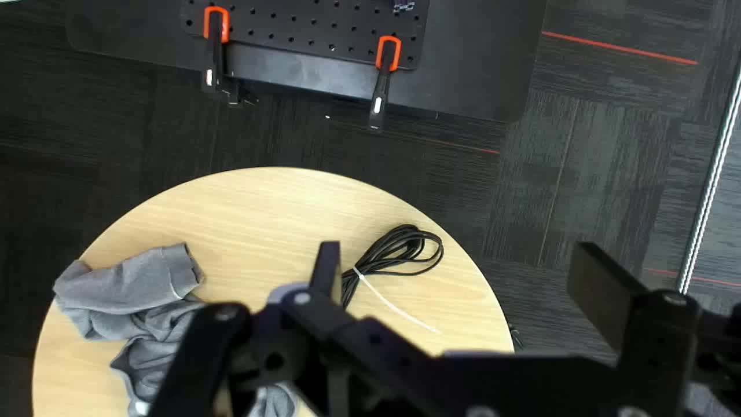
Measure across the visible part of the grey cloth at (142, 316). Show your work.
Physical span ≈ 19.1 cm
Edge pixels: (106, 340), (200, 279)
Span in pixels = √((200 - 106)² + (340 - 279)²) = 112 px
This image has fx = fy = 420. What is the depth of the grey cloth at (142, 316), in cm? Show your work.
Distance from the camera = focal length × physical span / span in pixels = 420 × 19.1 / 112 = 71.6 cm
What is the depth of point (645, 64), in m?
1.55
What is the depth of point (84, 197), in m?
1.49
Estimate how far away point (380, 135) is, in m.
1.53
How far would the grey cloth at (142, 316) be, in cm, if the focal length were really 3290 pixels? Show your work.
Distance from the camera = focal length × physical span / span in pixels = 3290 × 19.1 / 112 = 561.1 cm
